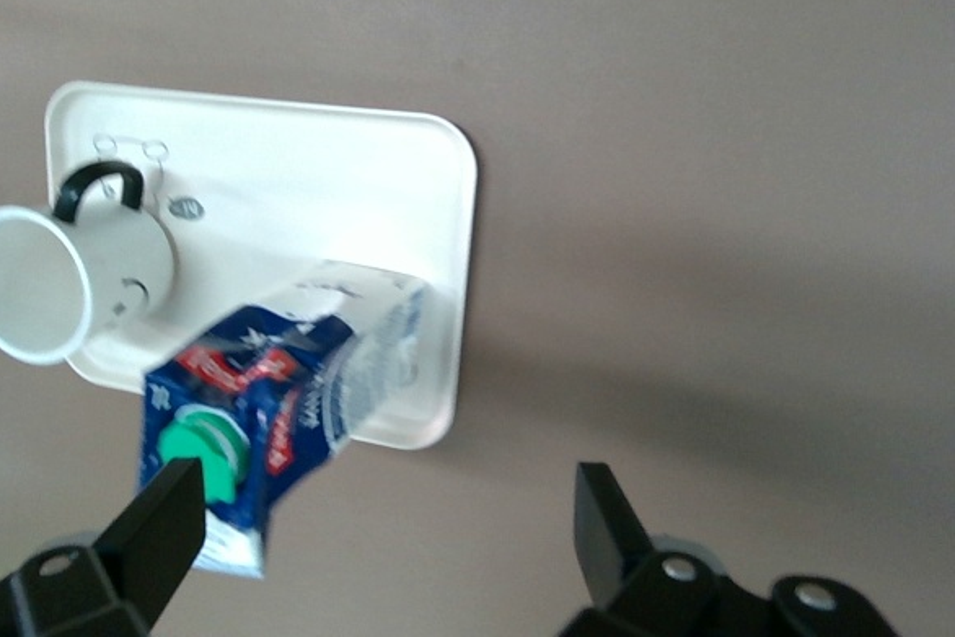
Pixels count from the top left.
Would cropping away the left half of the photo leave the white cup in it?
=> no
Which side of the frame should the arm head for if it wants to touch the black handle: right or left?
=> left
